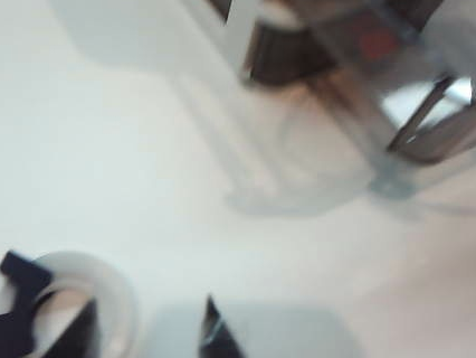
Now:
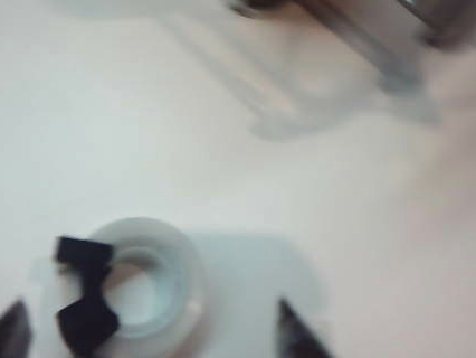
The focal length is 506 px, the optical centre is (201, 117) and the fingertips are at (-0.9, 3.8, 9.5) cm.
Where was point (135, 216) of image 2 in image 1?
[84, 252]
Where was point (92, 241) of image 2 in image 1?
[34, 263]
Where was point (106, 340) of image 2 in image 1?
out of view
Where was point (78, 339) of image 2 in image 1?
out of view
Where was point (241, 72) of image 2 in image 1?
[232, 141]
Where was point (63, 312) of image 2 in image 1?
out of view
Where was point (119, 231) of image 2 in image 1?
[63, 261]
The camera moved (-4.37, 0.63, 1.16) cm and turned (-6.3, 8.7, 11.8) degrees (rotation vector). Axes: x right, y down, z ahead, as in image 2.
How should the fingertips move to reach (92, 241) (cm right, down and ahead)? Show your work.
Match in image 1: (34, 263)
Lens distortion: small
Corrected for the turn = (34, 263) rotated by (6.3, -8.7, -11.8) degrees = (-20, 251)
Shift in x = -20 - 92 = -112 px
Pixels from centre = -20 - 201 = -221 px
Depth = (focal length * move right - pixels from centre * move ahead) / shift = (506 * (-4.37) - (-221) * 1.16) / (-112) = (-2211.22 - (-256.36)) / (-112) = -1954.86 / (-112) = 17.5 cm
Right of the camera = (x - centre x) * depth / focal length = (92 - 201) * 17.5 / 506 = -3.8 cm
Down from the camera = (y - centre y) * depth / focal length = (241 - 117) * 17.5 / 506 = 4.3 cm
From the fingertips = (right, down, depth) - fingertips = (-3.8, 4.3, 17.5) - (-0.9, 3.8, 9.5) = (-2.9, 0.5, 8.0) cm
Between the fingers? no
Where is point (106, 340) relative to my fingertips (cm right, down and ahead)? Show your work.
Match in image 1: out of view, so can't triangulate
Depth ~ 16.2 cm
Right of the camera = (x - centre x) * depth / focal length = (106 - 201) * 16.2 / 506 = -3.0 cm
Down from the camera = (y - centre y) * depth / focal length = (340 - 117) * 16.2 / 506 = 7.1 cm
From the fingertips = (right, down, depth) - fingertips = (-3.0, 7.1, 16.2) - (-0.9, 3.8, 9.5) = (-2.1, 3.3, 6.7) cm
Between the fingers? no
